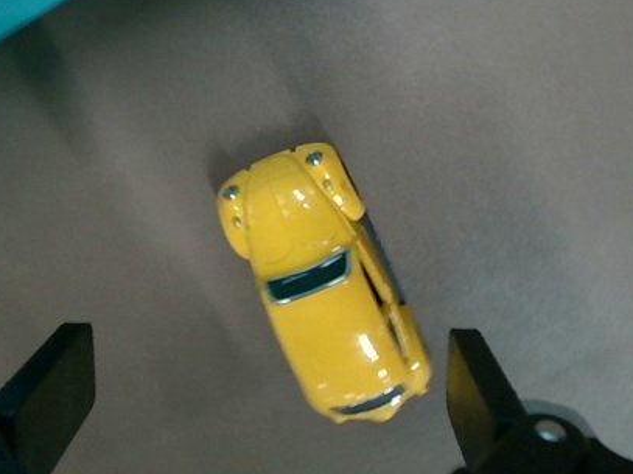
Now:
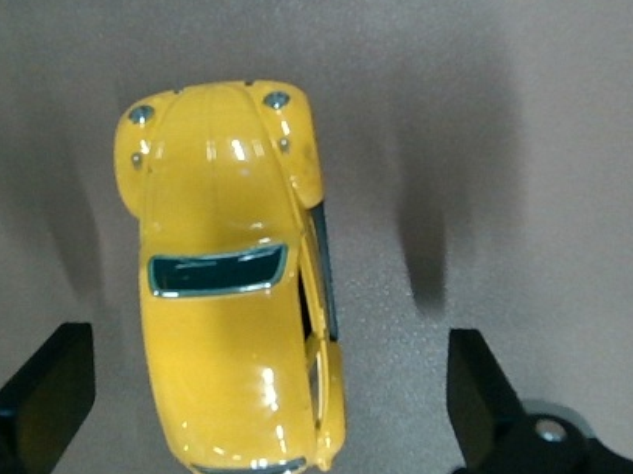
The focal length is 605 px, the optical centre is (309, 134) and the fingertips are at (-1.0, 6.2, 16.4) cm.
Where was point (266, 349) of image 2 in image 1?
[356, 321]
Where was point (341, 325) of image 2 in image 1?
[406, 290]
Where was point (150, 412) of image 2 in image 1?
[292, 382]
